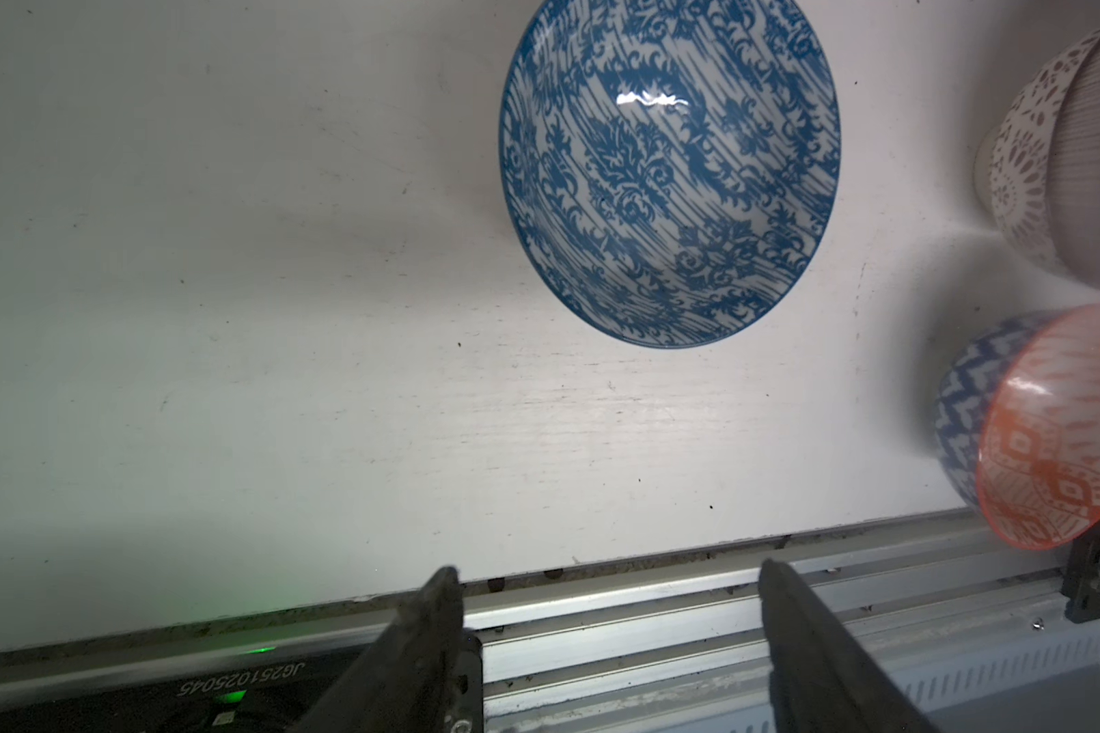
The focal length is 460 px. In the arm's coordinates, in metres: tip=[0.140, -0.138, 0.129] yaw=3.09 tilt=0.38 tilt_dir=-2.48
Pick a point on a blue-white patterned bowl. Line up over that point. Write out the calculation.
Blue-white patterned bowl: at (668, 141)
Where the gripper would land: (541, 384)
Gap right in the image ≈ 0.055 m
Gap up in the image ≈ 0.098 m
Image right, in the arm's axes = (cos(yaw), sin(yaw)) = (cos(3.09), sin(3.09)) = (-0.999, 0.052)
Image up, in the arm's axes = (-sin(yaw), cos(yaw)) = (-0.052, -0.999)
Move = gap right × image right + gap up × image up = 0.055 × (-0.999, 0.052) + 0.098 × (-0.052, -0.999) = (-0.060, -0.095) m
Goal = tip + move = (0.140, -0.138) + (-0.060, -0.095) = (0.080, -0.233) m
Distance to move = √((-0.060)² + (-0.095)²) = 0.112 m
Already lined up (within 0.02 m)? 0.112 ≥ 0.02, so no
